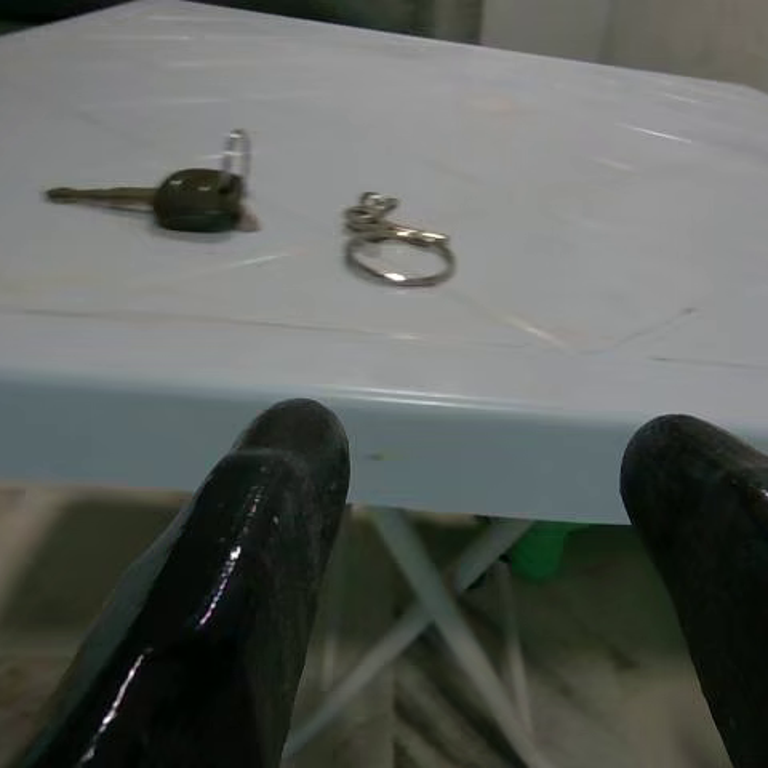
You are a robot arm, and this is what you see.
Operator: How wide is the dark round fob where the fingers would close on it? No need to be exact. Spell it out.
Robot: three centimetres
Operator: Could you estimate how far the dark round fob is from the camera? No need to be exact. Spell it out.
Robot: twenty-five centimetres
